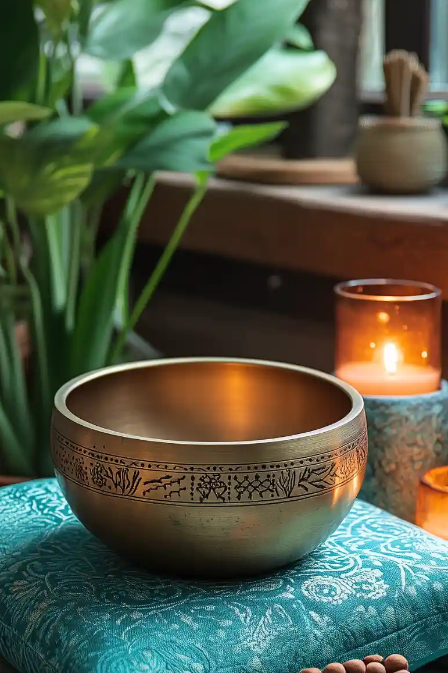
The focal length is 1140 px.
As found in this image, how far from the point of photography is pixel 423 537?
79 cm

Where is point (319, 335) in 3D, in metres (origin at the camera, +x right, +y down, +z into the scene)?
(0.13, 0.00, 1.54)

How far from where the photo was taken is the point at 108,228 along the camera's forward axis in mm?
1765

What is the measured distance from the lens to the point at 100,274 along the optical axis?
125 centimetres

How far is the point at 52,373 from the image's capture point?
4.14ft

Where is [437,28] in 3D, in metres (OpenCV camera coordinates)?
(0.29, -0.42, 1.57)

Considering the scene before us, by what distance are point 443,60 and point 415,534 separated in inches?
37.3

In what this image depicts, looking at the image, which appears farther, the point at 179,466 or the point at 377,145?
the point at 377,145

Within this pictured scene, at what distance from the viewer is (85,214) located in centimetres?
132

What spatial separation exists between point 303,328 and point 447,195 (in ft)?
0.98

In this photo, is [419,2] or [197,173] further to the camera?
[419,2]

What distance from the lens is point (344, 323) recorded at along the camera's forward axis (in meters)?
1.09

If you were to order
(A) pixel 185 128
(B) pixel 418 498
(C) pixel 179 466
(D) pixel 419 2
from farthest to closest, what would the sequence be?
(D) pixel 419 2
(A) pixel 185 128
(B) pixel 418 498
(C) pixel 179 466

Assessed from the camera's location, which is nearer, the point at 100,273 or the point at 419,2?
the point at 100,273

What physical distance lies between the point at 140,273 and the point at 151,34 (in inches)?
23.4

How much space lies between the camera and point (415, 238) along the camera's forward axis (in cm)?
121

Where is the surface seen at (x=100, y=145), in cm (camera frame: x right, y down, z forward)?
(-12, -18, 109)

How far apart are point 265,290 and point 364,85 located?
364 millimetres

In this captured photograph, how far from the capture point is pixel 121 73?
1.40 m

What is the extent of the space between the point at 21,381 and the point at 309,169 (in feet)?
1.50

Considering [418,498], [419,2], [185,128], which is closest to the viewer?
[418,498]

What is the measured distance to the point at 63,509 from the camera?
0.86 m

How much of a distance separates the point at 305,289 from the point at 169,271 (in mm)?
287
